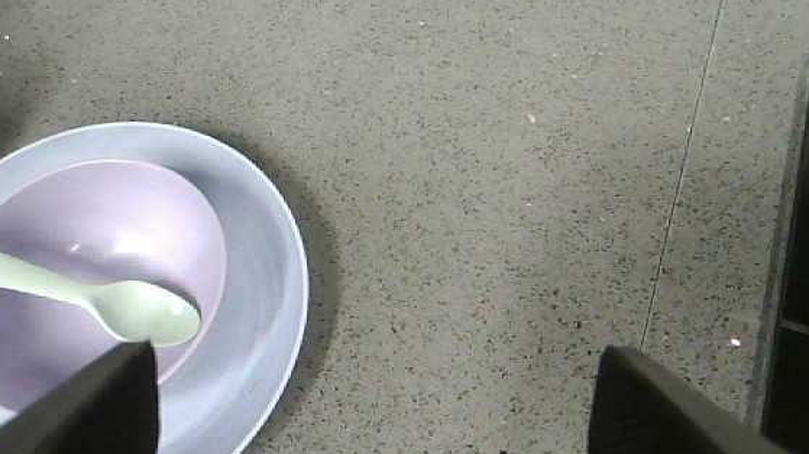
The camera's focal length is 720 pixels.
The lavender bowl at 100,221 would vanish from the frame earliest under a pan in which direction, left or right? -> right
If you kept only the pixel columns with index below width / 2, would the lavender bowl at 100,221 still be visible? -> yes
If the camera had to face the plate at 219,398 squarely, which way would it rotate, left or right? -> left
